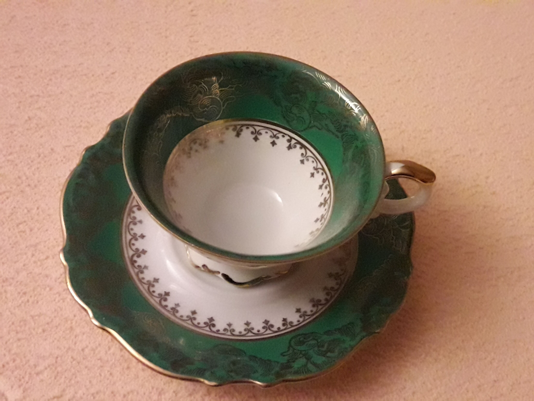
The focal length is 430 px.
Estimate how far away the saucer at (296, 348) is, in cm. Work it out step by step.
Edge pixels: (64, 190), (398, 307)
Real size: about 15.7 cm
Apparent size = sqrt((398 - 64)^2 + (307 - 190)^2) = 354 px
Depth = focal length * real size / apparent size = 430 * 15.7 / 354 = 19.1 cm
